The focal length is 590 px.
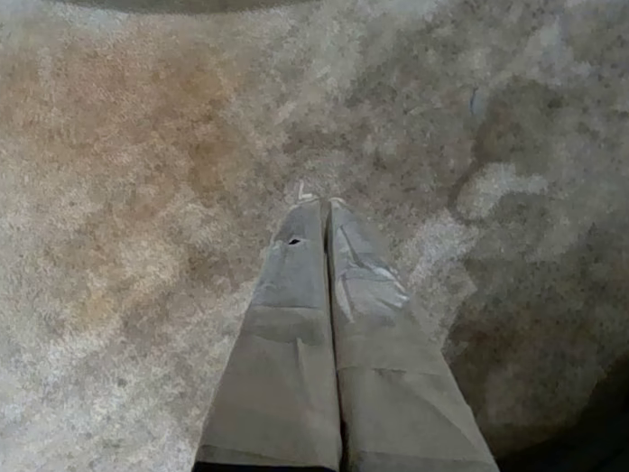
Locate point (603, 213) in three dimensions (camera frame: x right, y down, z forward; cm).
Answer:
(25.1, -1.9, 53.2)

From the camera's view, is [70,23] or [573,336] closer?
[70,23]

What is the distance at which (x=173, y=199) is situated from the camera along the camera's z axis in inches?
20.37

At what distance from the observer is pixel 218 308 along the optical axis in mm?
528

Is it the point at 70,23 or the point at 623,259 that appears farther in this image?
the point at 623,259

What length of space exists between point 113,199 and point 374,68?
10.22 inches

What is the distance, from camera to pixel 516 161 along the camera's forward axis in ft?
1.72

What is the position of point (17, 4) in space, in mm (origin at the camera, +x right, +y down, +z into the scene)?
(-263, -205, 497)

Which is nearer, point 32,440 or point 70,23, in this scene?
point 70,23

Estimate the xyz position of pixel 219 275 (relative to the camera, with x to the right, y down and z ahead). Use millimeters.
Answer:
(-88, 37, 525)

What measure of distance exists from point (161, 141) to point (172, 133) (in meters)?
0.01

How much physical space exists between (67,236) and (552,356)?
0.46 metres

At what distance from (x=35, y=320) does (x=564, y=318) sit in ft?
1.59

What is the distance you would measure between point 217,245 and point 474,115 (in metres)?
0.25

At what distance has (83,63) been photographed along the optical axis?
50.4 cm

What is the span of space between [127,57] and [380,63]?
0.22 m

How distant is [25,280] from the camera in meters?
0.52

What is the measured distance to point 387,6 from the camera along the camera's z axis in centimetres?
50.8

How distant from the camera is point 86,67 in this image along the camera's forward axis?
1.654ft

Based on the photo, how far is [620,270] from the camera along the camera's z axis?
537 millimetres

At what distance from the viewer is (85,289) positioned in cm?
52.3
